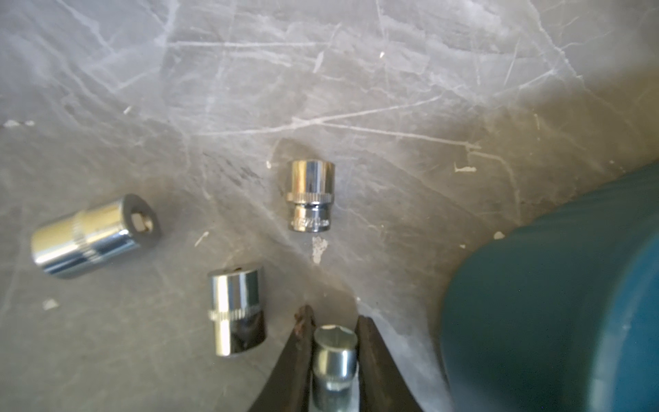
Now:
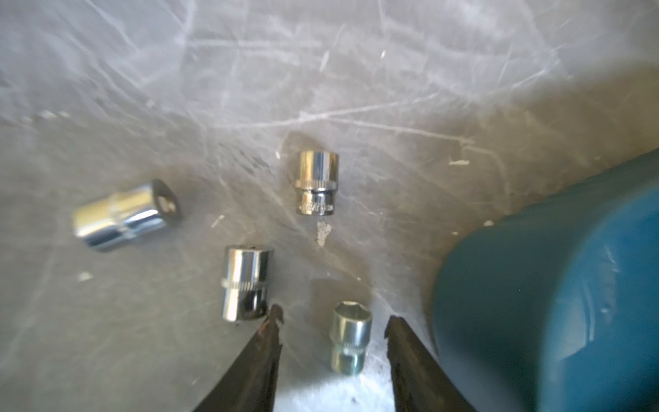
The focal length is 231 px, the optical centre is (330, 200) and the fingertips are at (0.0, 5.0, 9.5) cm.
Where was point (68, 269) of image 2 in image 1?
[32, 296]
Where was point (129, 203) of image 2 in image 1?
[96, 223]
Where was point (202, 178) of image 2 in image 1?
[184, 191]
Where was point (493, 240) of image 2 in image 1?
[504, 255]
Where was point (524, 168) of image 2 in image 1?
[535, 174]
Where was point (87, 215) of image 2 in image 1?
[48, 238]
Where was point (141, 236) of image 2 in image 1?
[111, 259]
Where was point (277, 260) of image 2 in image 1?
[268, 280]
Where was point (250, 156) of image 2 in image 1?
[238, 166]
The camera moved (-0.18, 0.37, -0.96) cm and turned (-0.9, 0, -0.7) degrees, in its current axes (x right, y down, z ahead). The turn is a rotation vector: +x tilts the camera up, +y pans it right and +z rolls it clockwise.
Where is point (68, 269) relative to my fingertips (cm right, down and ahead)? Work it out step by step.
Match in image 1: (32, 296)
Lens distortion: small
With the camera's turn undone = (32, 296) rotated by (0.9, 0, 0.7) degrees = (33, 288)
Disparity in x = 33 - 68 = -35 px
Pixels from centre = 33 - 330 = -297 px
Depth = (focal length * move right - pixels from centre * move ahead) / disparity = (231 * (-0.18) - (-297) * (-0.96)) / (-35) = (-41.58 - 285.12) / (-35) = -326.7 / (-35) = 9.3 cm
Right of the camera: about -10.6 cm
Down from the camera: about 2.6 cm
Offset = (right, down, depth) - fingertips = (-10.6, 2.6, 9.3) - (0.0, 5.0, 9.5) = (-10.6, -2.4, -0.2) cm
Between the fingers? no
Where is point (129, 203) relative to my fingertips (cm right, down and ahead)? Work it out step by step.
Match in image 1: (96, 223)
Lens distortion: small
With the camera's turn undone = (96, 223) rotated by (0.9, 0, 0.7) degrees = (96, 216)
Disparity in x = 96 - 129 = -33 px
Pixels from centre = 96 - 330 = -234 px
Depth = (focal length * move right - pixels from centre * move ahead) / disparity = (231 * (-0.18) - (-234) * (-0.96)) / (-33) = (-41.58 - 224.64) / (-33) = -266.22 / (-33) = 8.1 cm
Right of the camera = (x - centre x) * depth / focal length = (129 - 330) * 8.1 / 231 = -7.0 cm
Down from the camera = (y - centre y) * depth / focal length = (203 - 200) * 8.1 / 231 = 0.1 cm
Offset = (right, down, depth) - fingertips = (-7.0, 0.1, 8.1) - (0.0, 5.0, 9.5) = (-7.0, -4.9, -1.4) cm
Between the fingers? no
